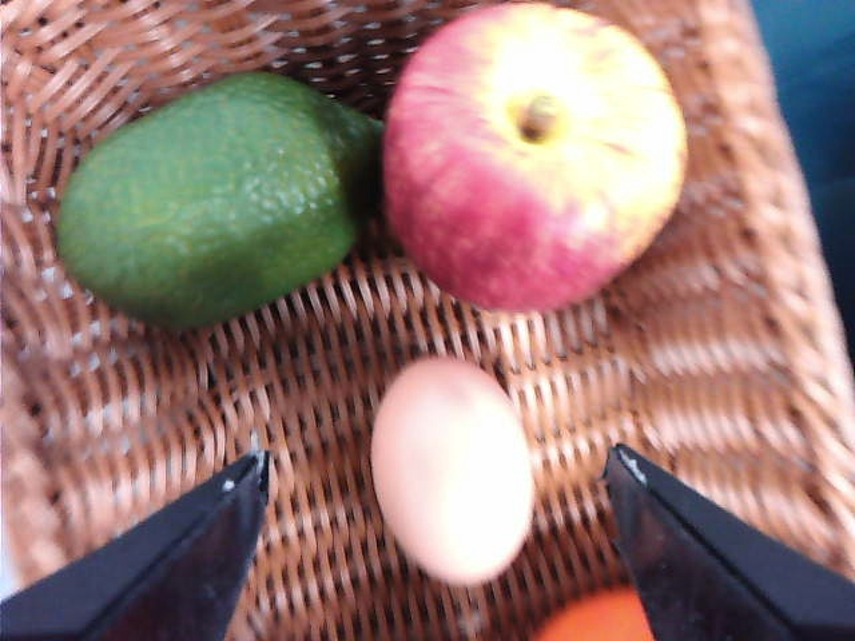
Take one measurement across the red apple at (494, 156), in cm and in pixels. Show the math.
Physical size ≈ 6.4 cm
Edge pixels: (385, 156), (684, 156)
Apparent size = 684 − 385 = 299 px
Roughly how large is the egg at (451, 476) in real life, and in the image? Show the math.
Physical size ≈ 5.8 cm
Edge pixels: (451, 359), (451, 584)
Apparent size = 584 − 359 = 225 px
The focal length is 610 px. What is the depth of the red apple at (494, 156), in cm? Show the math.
Depth = focal length × physical size / apparent size = 610 × 6.4 / 299 = 13.1 cm
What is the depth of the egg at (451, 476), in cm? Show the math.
Depth = focal length × physical size / apparent size = 610 × 5.8 / 225 = 15.7 cm
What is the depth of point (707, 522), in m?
0.093
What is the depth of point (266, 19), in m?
0.155
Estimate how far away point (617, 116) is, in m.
0.123
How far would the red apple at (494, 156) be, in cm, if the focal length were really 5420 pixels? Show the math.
Depth = focal length × physical size / apparent size = 5420 × 6.4 / 299 = 116.0 cm
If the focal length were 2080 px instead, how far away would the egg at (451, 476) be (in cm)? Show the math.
Depth = focal length × physical size / apparent size = 2080 × 5.8 / 225 = 53.6 cm
